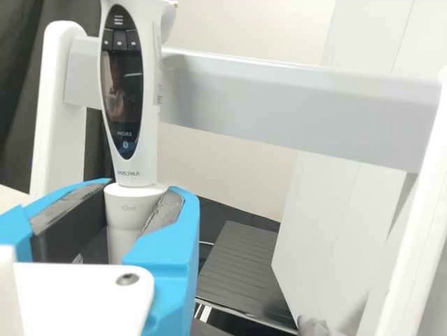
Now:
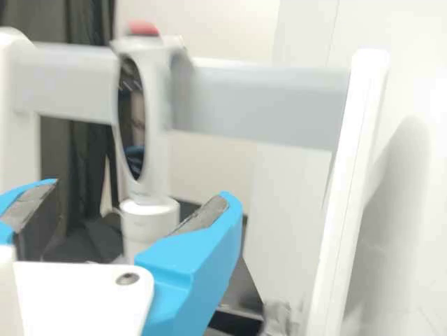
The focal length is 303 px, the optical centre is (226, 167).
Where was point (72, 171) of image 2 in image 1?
[100, 163]
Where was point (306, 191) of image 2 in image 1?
[355, 206]
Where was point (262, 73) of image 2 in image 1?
[337, 79]
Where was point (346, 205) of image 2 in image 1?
[428, 233]
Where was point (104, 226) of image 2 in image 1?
hidden
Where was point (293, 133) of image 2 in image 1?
[368, 147]
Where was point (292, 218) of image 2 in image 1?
[336, 233]
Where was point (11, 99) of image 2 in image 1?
[64, 91]
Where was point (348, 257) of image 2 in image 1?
[424, 291]
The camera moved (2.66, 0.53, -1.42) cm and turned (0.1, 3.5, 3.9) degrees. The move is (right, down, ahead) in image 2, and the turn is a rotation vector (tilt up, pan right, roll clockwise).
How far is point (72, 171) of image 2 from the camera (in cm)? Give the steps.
In image 1: (100, 163)
Lens distortion: small
Without the rotation = (100, 163) rotated by (-0.1, -3.5, -3.9) degrees = (78, 173)
Parallax in x = 78 - 72 = 6 px, too small to triangulate
Depth ~ 115.5 cm
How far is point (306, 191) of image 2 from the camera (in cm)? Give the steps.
In image 1: (355, 206)
Lens distortion: small
Without the rotation = (355, 206) rotated by (-0.1, -3.5, -3.9) degrees = (336, 198)
Parallax in x = 336 - 306 = 30 px
Pixels from centre = 336 - 226 = 110 px
Depth = (focal length * move right - pixels from centre * move ahead) / parallax = (303 * 2.66 - 110 * (-1.42)) / 30 = (805.98 - (-156.2)) / 30 = 962.18 / 30 = 32.1 cm
